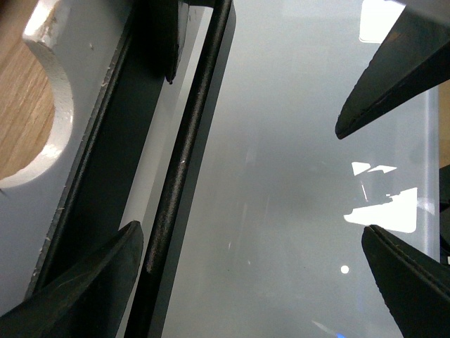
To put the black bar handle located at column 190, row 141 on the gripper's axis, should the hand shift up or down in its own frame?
up

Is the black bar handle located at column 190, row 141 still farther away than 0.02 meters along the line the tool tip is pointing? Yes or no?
no

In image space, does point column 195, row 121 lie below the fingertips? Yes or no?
no

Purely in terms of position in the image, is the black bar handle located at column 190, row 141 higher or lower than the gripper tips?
higher

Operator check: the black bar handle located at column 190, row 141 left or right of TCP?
left

